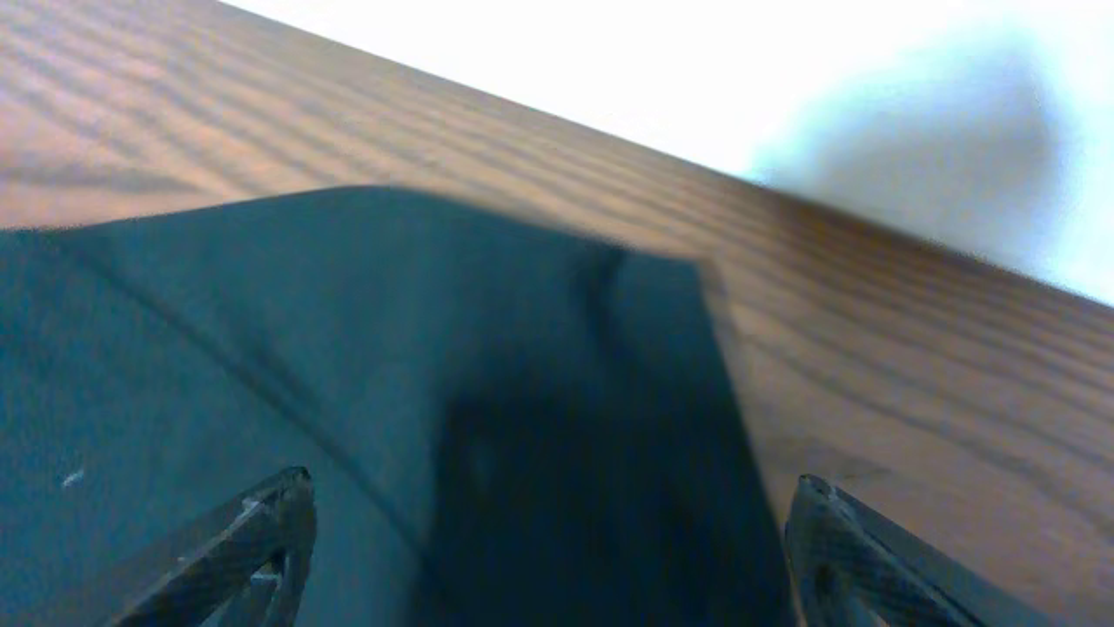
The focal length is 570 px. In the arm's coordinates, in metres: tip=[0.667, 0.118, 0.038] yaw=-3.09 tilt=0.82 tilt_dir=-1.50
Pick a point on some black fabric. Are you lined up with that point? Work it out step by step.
Black fabric: pixel (392, 340)
Where the gripper would land if lowered straight down: (554, 525)
Offset right in the image ≈ -0.043 m
Offset up in the image ≈ 0.045 m
Image right, in the arm's axes = (cos(yaw), sin(yaw)) = (cos(-3.09), sin(-3.09)) = (-0.999, -0.052)
Image up, in the arm's axes = (-sin(yaw), cos(yaw)) = (0.052, -0.999)
Move = offset right · image right + offset up · image up = -0.043 · (-0.999, -0.052) + 0.045 · (0.052, -0.999) = (0.045, -0.043) m
New position = tip + move = (0.667, 0.118) + (0.045, -0.043) = (0.712, 0.075) m
Length of the move = √(0.045² + (-0.043)²) = 0.062 m
Lined up (within 0.02 m)? 0.062 ≥ 0.02, so no
